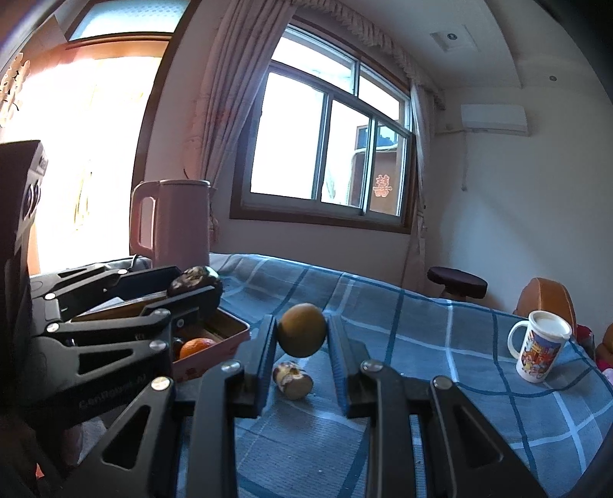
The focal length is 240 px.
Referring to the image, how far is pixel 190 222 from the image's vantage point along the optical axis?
44.0 centimetres

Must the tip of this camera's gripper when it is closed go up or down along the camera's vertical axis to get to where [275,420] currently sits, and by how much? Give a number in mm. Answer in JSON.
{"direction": "down", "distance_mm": 109}

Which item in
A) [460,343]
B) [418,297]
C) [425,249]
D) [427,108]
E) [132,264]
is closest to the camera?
[460,343]

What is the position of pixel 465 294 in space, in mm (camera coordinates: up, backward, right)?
(-278, -1649, 1436)

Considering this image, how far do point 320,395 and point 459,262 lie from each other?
8.283ft

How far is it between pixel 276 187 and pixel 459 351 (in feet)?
4.467

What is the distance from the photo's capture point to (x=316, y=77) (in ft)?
4.183

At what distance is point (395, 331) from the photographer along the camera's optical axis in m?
0.359

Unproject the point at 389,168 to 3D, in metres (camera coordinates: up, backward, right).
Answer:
(0.927, -2.073, 0.891)

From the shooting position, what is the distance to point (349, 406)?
63 mm

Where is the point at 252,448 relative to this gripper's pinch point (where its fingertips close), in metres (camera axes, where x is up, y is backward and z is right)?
(-0.115, -0.015, -0.039)

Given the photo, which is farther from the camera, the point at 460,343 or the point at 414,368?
the point at 460,343

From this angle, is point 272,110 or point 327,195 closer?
point 272,110

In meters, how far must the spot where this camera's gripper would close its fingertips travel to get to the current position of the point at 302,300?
0.309

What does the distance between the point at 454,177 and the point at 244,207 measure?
88.01 inches

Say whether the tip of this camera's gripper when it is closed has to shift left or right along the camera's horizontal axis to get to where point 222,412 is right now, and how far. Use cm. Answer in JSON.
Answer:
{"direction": "left", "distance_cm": 2.3}

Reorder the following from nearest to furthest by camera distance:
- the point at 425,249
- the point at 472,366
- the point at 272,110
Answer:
the point at 472,366, the point at 272,110, the point at 425,249

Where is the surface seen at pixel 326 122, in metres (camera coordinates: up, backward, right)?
(1.006, -1.460, 0.194)

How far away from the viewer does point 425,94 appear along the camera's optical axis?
68.20 inches

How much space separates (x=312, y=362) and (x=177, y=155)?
1129 mm

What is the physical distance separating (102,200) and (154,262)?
865mm

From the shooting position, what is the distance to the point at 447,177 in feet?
6.914

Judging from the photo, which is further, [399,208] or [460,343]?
[399,208]

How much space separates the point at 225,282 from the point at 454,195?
8.378 ft

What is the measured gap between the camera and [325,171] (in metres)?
1.583

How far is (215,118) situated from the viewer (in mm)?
919

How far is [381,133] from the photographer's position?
6.125 ft
